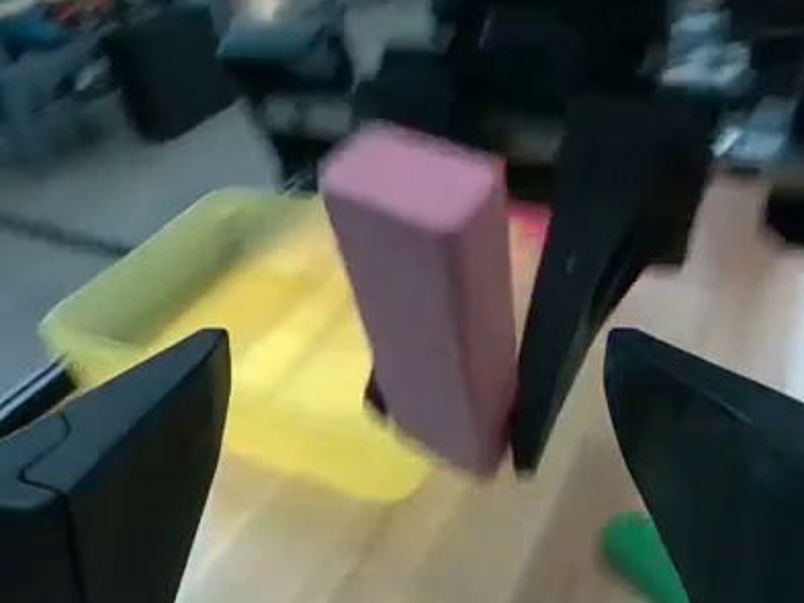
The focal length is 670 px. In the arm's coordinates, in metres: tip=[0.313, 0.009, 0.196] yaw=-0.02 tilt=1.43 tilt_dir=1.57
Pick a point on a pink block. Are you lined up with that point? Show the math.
Pink block: at (418, 291)
Where the gripper would land, going straight down: (426, 362)
Error right in the picture ~ 0.001 m
Error up in the picture ~ 0.003 m
Picture right, in the arm's axes = (cos(yaw), sin(yaw)) = (cos(-0.02), sin(-0.02)) = (1.000, -0.020)
Picture up, in the arm's axes = (-sin(yaw), cos(yaw)) = (0.020, 1.000)
Move = error right * picture right + error up * picture up = 0.001 * (1.000, -0.020) + 0.003 * (0.020, 1.000) = (0.001, 0.003) m
New position = tip + move = (0.313, 0.009) + (0.001, 0.003) = (0.314, 0.012) m
Distance to move = sqrt(0.001**2 + 0.003**2) = 0.003 m
Lined up (within 0.02 m)? 0.003 < 0.02, so yes
